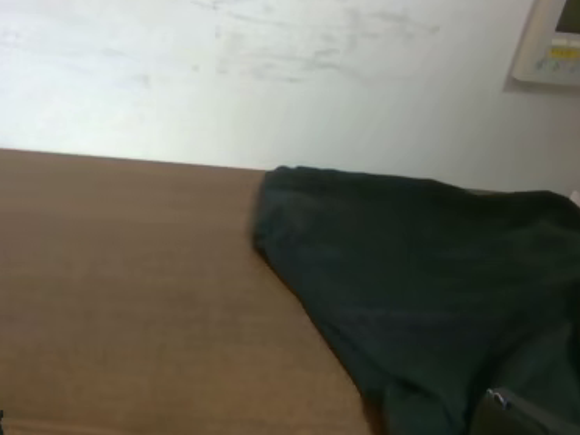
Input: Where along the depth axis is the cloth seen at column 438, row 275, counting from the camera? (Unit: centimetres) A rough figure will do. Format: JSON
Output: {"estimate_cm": 44}
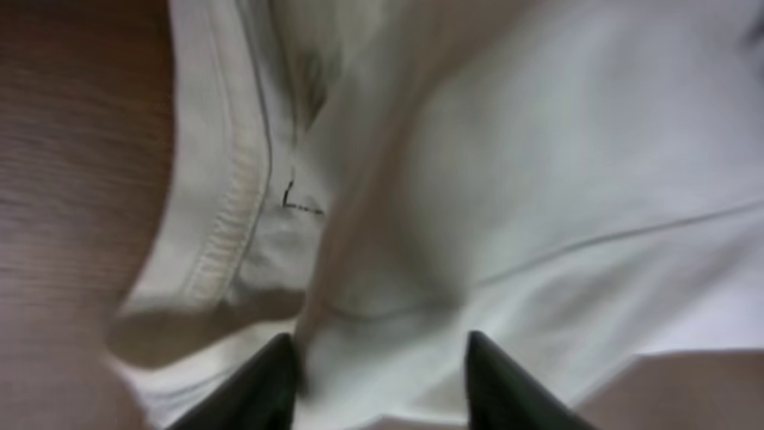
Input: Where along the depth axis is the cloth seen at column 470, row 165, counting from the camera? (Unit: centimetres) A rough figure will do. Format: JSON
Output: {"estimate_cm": 11}
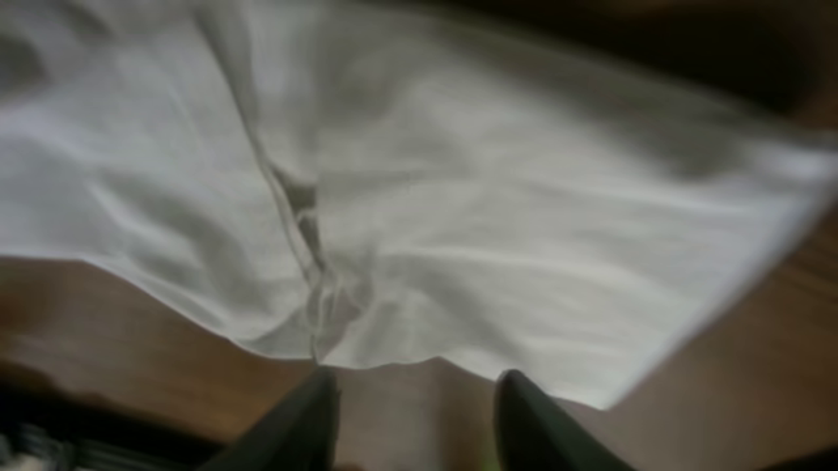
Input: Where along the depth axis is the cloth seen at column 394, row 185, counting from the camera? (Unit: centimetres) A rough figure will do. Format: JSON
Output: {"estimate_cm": 15}
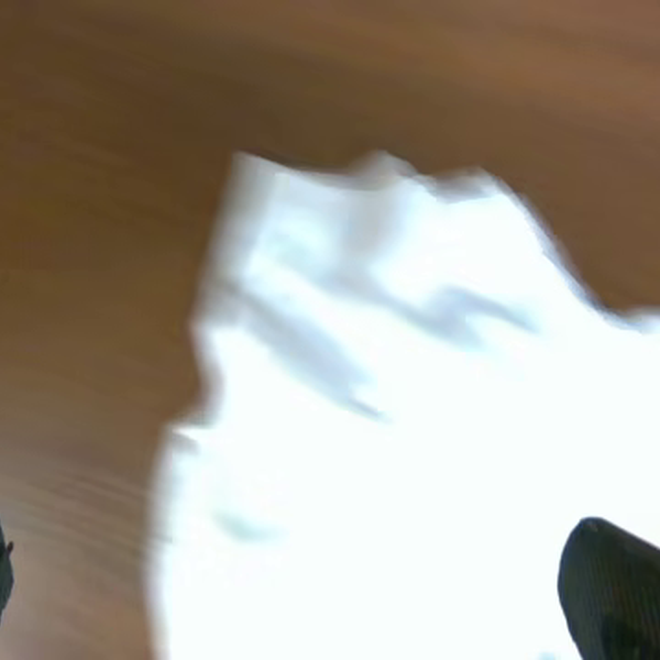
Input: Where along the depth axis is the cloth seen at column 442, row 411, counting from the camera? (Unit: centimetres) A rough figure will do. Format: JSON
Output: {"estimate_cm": 27}
